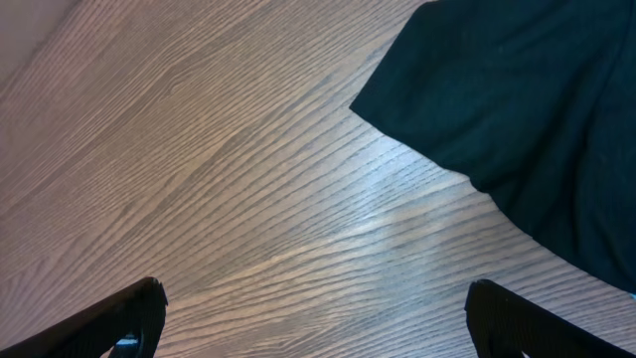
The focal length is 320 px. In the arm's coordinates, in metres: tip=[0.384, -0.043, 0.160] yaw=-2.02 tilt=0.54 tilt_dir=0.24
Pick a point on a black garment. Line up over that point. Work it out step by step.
Black garment: pixel (500, 89)
Going straight down, the gripper lands at: (392, 217)
Offset right in the picture ~ 0.072 m
Offset up in the picture ~ 0.091 m
Picture right, in the arm's axes = (cos(yaw), sin(yaw)) = (cos(-2.02), sin(-2.02)) = (-0.434, -0.901)
Picture up, in the arm's axes = (-sin(yaw), cos(yaw)) = (0.901, -0.434)
Move = offset right * picture right + offset up * picture up = 0.072 * (-0.434, -0.901) + 0.091 * (0.901, -0.434) = (0.051, -0.104) m
New position = tip + move = (0.384, -0.043) + (0.051, -0.104) = (0.435, -0.147) m
Distance to move = sqrt(0.051**2 + (-0.104)**2) = 0.116 m
Lined up before the move (within 0.02 m)? 0.116 >= 0.02, so no
